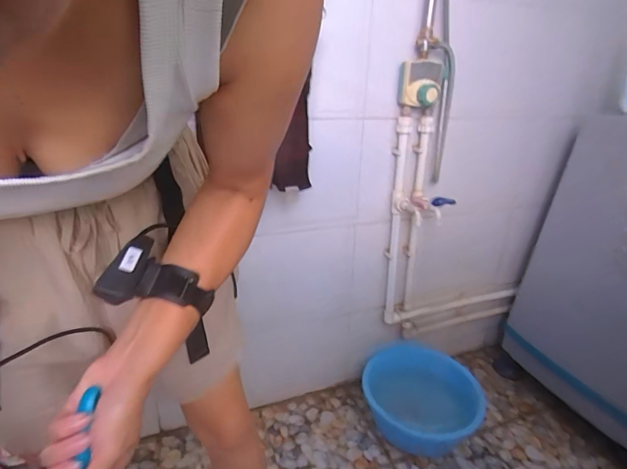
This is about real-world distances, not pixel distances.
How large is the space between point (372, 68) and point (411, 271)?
1.977 ft

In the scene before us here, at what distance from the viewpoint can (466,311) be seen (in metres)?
1.346

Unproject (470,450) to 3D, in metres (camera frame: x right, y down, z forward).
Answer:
(0.462, 0.636, 1.146)

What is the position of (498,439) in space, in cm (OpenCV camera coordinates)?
(55.9, 61.9, 117.6)

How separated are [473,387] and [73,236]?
1180 mm

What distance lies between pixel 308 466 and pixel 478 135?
137.9cm

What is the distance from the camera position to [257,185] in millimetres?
404

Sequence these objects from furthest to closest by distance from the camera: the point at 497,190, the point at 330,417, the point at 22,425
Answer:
the point at 497,190 > the point at 330,417 > the point at 22,425

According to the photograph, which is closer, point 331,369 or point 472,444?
point 472,444

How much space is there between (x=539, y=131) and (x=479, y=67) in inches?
17.41

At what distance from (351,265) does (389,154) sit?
0.378m

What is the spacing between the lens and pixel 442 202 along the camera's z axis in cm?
100.8

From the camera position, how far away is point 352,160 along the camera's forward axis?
1.092 m

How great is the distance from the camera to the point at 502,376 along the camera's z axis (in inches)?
55.98

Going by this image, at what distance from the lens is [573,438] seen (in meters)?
1.161

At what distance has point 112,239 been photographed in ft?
1.442

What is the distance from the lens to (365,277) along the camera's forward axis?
4.103 feet

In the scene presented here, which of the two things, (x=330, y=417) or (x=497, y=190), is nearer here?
(x=330, y=417)

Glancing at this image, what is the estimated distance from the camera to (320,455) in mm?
1134

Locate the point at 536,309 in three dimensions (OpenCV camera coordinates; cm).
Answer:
(74.9, 25.2, 130.8)

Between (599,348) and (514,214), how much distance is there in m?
0.470

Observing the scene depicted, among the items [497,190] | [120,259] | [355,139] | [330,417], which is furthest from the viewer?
[497,190]

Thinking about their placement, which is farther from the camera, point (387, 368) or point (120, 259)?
point (387, 368)
